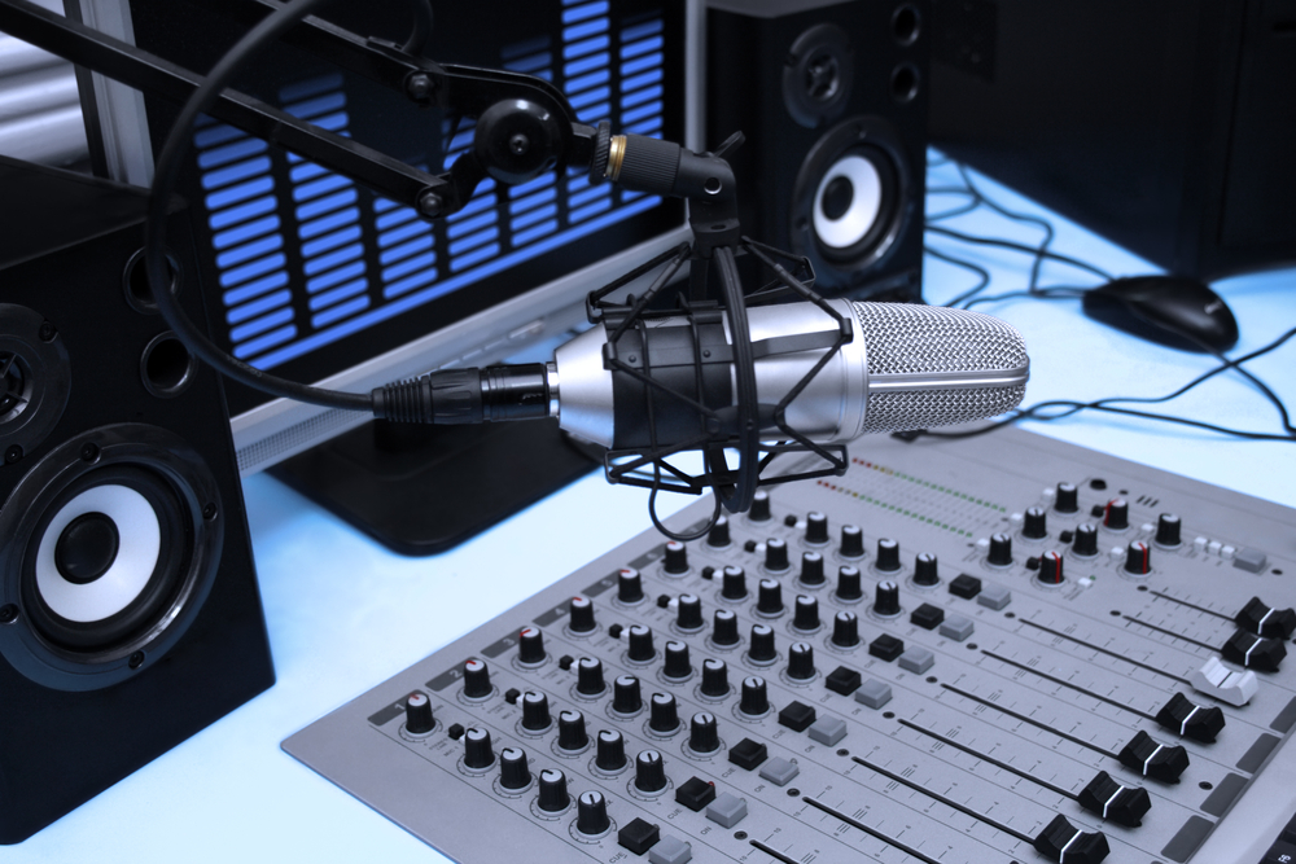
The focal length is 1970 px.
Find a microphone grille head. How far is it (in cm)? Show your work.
Position in the image: (937, 365)
Edge pixels: (867, 362), (1028, 372)
Size in the image = √((1028 − 867)² + (372 − 362)²) = 161 px
Actual size ≈ 6.3 cm
Depth = focal length × actual size ÷ size in the image = 1970 × 6.3 ÷ 161 = 77.1 cm
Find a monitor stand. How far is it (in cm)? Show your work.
Position in the image: (436, 478)
Edge pixels: (272, 476), (601, 463)
Size in the image = √((601 − 272)² + (476 − 463)²) = 329 px
Actual size ≈ 18.5 cm
Depth = focal length × actual size ÷ size in the image = 1970 × 18.5 ÷ 329 = 110.8 cm
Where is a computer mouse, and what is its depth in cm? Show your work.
Position in the image: (1165, 311)
Edge pixels: (1085, 294), (1237, 328)
Size in the image = √((1237 − 1085)² + (328 − 294)²) = 156 px
Actual size ≈ 9.7 cm
Depth = focal length × actual size ÷ size in the image = 1970 × 9.7 ÷ 156 = 122.5 cm
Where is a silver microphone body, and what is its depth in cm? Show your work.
Position in the image: (852, 381)
Edge pixels: (548, 381), (1027, 362)
Size in the image = √((1027 − 548)² + (381 − 362)²) = 479 px
Actual size ≈ 18.3 cm
Depth = focal length × actual size ÷ size in the image = 1970 × 18.3 ÷ 479 = 75.3 cm
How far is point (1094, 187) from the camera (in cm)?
137.0
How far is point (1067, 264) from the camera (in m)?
1.355
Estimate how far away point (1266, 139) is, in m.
1.259
